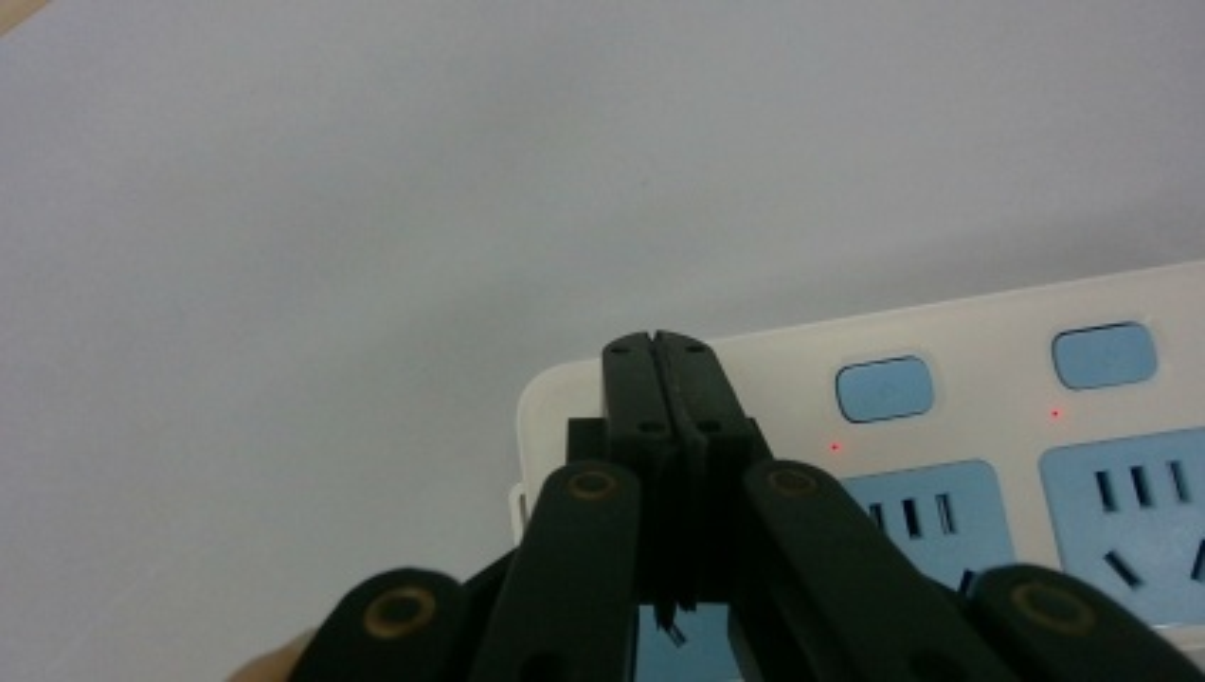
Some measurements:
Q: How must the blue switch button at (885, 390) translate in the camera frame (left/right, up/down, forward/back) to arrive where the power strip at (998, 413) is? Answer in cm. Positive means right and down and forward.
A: (+2.1, +0.4, -0.3)
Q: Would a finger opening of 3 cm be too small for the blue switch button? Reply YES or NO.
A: NO
